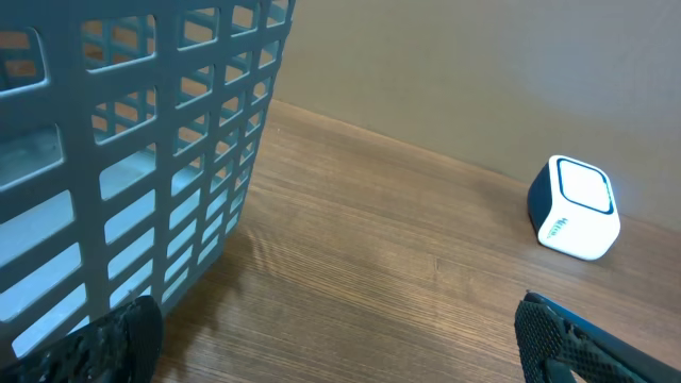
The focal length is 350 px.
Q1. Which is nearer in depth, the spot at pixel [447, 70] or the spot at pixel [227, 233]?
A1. The spot at pixel [227, 233] is closer to the camera.

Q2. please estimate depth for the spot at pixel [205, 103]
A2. I'd say 15.4 centimeters.

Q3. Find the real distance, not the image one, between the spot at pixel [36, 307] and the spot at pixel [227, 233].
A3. 17.4 centimeters

